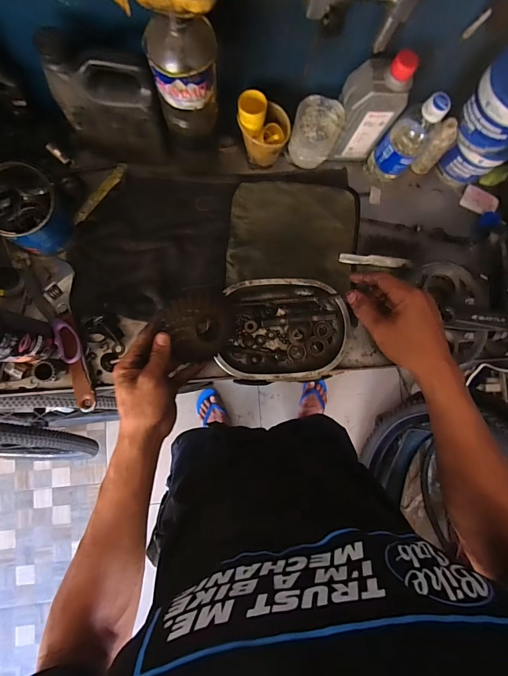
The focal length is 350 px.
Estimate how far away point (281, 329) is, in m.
0.537
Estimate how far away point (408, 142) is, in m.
0.514
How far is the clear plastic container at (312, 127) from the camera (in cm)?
55.8
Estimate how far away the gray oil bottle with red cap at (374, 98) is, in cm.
53.0
